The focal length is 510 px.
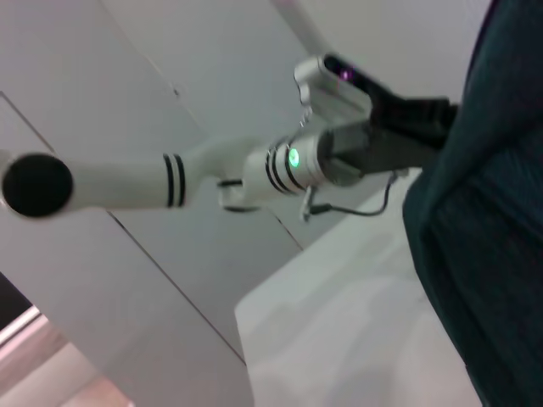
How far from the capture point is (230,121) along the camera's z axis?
4.464 feet

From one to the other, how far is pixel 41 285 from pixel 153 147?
0.49 m

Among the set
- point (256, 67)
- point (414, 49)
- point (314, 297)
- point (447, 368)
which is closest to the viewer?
point (447, 368)

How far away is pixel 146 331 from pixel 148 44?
0.79 metres

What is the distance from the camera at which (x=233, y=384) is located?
1541mm

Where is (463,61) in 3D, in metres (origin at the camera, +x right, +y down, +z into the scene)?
(0.304, -0.235, 0.845)

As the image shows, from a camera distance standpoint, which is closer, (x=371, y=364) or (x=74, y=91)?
(x=371, y=364)

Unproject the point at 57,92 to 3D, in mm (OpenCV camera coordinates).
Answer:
(-573, -294, 1352)

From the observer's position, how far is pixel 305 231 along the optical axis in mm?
1418

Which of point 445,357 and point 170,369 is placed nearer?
point 445,357

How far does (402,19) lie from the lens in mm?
910

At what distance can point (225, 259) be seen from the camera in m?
1.45

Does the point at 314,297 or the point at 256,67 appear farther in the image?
the point at 256,67

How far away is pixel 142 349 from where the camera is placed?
1497 mm

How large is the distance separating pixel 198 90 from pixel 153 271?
1.700 ft

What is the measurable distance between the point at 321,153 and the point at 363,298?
10.80 inches

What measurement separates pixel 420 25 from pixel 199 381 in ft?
3.80

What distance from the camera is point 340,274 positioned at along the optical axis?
0.67 meters

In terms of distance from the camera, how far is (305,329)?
1.972 feet

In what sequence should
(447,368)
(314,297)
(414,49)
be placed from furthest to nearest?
(414,49), (314,297), (447,368)

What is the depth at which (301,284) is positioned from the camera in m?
0.71

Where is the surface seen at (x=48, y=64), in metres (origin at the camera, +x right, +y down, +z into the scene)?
(-0.588, -0.365, 1.336)

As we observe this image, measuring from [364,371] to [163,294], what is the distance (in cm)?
107.8
